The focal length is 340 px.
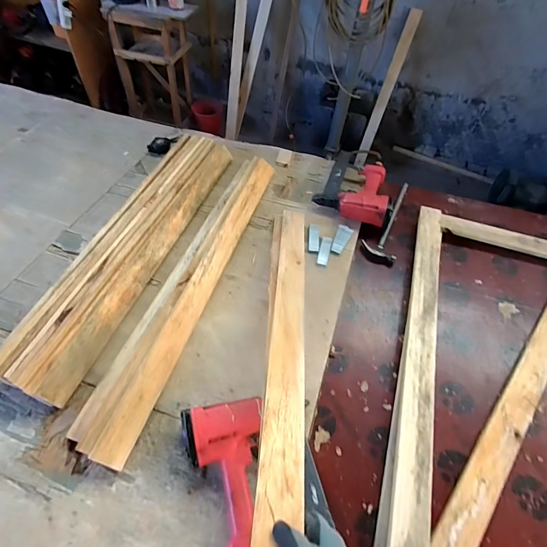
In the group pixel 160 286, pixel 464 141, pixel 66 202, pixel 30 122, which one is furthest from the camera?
pixel 464 141

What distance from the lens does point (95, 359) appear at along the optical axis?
726mm

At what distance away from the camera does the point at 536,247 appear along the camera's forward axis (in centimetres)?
101.0

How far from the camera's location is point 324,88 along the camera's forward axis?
2116 mm

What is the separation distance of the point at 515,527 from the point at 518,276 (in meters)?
0.625

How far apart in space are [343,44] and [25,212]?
1.717 m

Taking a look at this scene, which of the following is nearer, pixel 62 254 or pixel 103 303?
pixel 103 303

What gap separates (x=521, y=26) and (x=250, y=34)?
149.1cm

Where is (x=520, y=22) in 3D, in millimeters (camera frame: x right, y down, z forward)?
(1322, -1345, 1818)

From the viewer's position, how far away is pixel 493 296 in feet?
2.987

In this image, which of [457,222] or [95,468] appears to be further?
[457,222]

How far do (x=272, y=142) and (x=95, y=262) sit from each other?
5.505 ft

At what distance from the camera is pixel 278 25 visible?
210.8 centimetres

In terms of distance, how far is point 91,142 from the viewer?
3.938ft

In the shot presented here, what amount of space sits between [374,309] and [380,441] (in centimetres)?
31.4

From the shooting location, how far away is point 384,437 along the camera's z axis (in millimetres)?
664

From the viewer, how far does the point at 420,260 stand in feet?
2.943

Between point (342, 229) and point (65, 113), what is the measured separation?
3.757ft

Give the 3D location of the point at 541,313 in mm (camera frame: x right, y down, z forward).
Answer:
(688, 102, 871)

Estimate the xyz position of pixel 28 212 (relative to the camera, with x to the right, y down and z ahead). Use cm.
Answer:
(-70.9, -17.7, 98.3)

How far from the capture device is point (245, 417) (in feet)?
2.042

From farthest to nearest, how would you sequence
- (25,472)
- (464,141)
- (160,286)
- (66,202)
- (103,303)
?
1. (464,141)
2. (66,202)
3. (160,286)
4. (103,303)
5. (25,472)
